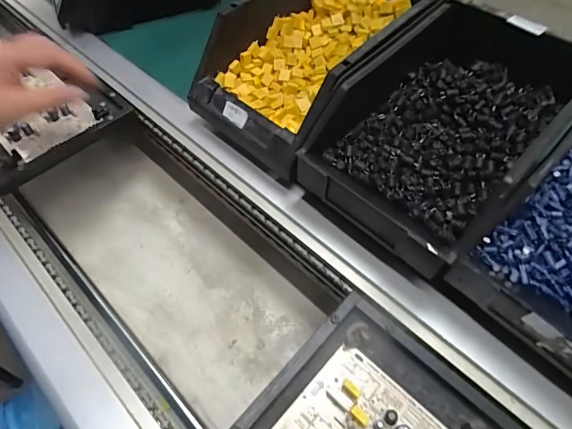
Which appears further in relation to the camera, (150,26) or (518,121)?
(150,26)

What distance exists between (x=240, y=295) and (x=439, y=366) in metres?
0.22

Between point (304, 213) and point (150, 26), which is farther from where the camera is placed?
point (150, 26)

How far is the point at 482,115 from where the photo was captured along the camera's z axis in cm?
36.1

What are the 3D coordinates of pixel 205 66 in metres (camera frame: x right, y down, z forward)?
(-0.084, -0.154, 0.384)

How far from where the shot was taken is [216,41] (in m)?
0.37

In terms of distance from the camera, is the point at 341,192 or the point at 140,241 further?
the point at 140,241

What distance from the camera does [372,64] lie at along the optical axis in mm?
321

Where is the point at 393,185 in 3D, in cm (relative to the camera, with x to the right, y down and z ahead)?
(9.3, -2.6, 33.8)

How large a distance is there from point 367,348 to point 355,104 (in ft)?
0.66

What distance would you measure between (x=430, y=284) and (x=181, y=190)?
1.098 ft

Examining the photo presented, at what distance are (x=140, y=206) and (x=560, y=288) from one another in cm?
45.7

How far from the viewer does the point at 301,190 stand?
14.88 inches

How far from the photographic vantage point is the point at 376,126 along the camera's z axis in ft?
1.19

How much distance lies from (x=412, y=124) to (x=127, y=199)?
1.218 feet

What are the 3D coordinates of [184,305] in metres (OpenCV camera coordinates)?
(-0.116, 0.103, 0.427)

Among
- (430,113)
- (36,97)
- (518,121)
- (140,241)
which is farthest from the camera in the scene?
(140,241)

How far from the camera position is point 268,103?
394 millimetres

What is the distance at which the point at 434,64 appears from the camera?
1.319 ft

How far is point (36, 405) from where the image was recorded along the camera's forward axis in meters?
0.45

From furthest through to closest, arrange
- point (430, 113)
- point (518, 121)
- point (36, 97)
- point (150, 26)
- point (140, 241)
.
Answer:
1. point (150, 26)
2. point (140, 241)
3. point (430, 113)
4. point (518, 121)
5. point (36, 97)

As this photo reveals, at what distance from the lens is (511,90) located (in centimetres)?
36.6

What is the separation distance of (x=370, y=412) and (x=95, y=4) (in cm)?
73.4
